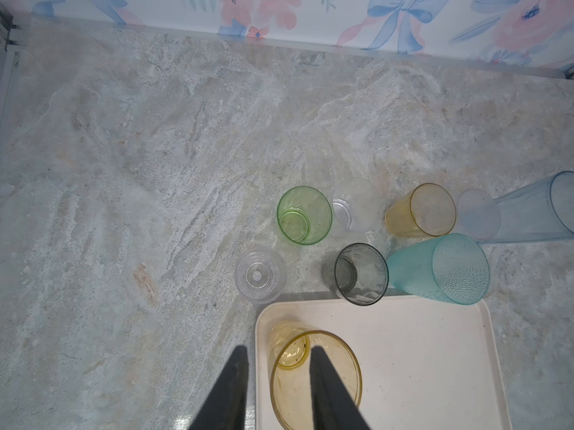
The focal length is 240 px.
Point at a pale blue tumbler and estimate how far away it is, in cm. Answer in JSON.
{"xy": [441, 269], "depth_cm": 28.4}
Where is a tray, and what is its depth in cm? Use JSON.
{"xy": [421, 344], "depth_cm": 37.1}
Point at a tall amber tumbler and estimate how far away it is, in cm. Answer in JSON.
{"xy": [421, 215], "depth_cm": 33.7}
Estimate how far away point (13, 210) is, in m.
0.323
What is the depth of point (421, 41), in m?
0.496
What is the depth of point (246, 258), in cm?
35.8
